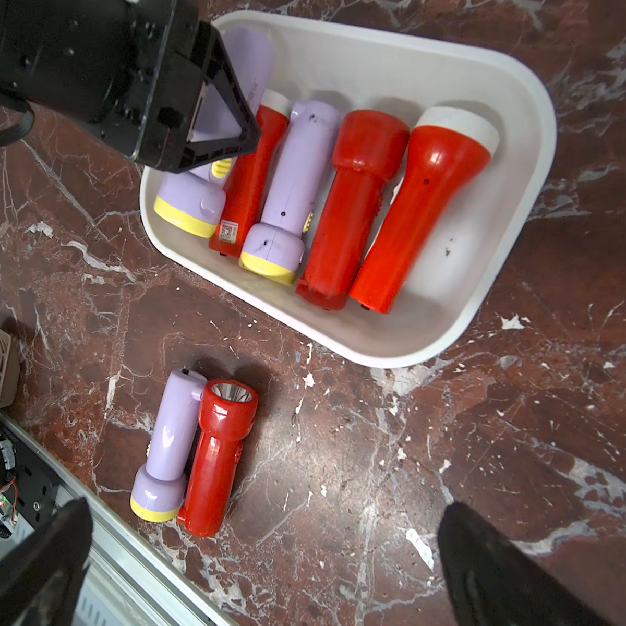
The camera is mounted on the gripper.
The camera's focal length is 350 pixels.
### If the arm adds an item to the left end of the row formed by the lilac flashlight near <160, 481> and the red flashlight near <372, 140>, which one does it go next to, the lilac flashlight near <160, 481> or the red flashlight near <372, 140>?
the lilac flashlight

### If the photo were rotated a quarter turn counterclockwise, would the lilac flashlight near <160, 481> end up nearer the bottom or top?
bottom

### Compared with the lilac flashlight near <160, 481>, does the red flashlight near <372, 140> have more room between it and the photo's top edge?
no

